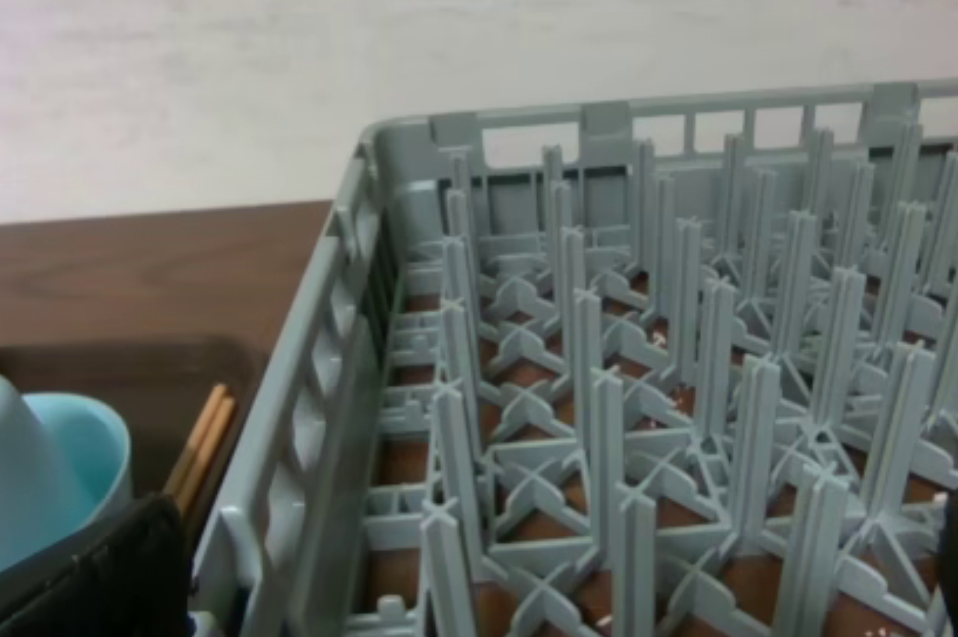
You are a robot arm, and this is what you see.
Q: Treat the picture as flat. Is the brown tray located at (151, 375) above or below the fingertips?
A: above
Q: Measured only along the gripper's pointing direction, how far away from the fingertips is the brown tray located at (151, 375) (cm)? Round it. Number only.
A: 28
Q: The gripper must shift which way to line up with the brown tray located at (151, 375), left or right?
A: left
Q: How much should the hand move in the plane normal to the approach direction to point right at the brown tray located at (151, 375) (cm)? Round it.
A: left 22, down 15
